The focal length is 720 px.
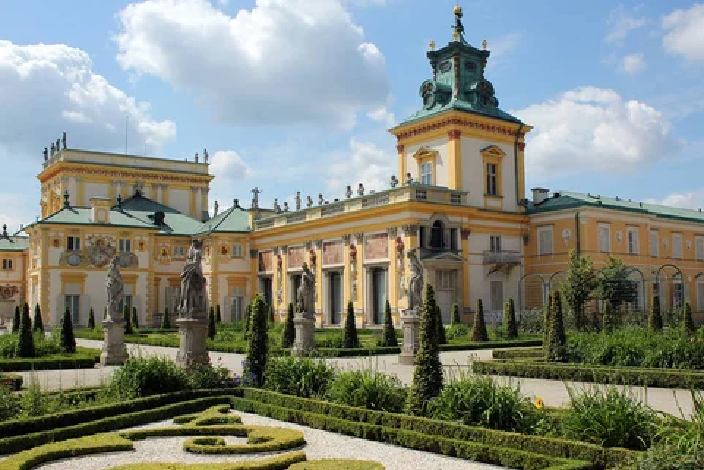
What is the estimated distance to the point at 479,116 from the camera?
4121cm

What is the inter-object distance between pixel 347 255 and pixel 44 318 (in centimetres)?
1886

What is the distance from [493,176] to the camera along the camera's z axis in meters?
42.2

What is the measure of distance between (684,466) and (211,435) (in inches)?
272

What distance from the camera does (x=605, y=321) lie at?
74.1 ft

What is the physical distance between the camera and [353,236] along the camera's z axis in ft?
132

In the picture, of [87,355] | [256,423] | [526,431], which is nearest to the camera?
[526,431]

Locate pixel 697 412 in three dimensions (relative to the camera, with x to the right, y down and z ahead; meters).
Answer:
(3.35, 1.72, 6.95)

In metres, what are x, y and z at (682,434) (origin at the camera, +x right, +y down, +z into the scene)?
(3.11, 1.87, 6.73)

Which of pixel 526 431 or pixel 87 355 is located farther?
pixel 87 355

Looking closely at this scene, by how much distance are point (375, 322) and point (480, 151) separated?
38.1 feet

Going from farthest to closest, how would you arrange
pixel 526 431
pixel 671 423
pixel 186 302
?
pixel 186 302
pixel 526 431
pixel 671 423

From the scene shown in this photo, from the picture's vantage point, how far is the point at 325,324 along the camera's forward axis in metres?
41.5

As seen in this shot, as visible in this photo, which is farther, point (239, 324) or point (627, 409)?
point (239, 324)

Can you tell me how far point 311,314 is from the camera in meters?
22.6

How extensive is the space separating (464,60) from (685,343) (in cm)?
2941

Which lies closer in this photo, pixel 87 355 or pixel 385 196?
pixel 87 355

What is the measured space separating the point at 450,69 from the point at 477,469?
123 ft

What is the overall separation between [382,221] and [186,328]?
2359cm

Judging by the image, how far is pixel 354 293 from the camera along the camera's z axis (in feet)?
130

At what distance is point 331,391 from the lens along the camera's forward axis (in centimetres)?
1226

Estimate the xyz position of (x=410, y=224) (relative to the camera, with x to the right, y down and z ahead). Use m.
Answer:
(2.95, -0.51, 36.27)

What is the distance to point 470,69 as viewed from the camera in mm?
43639
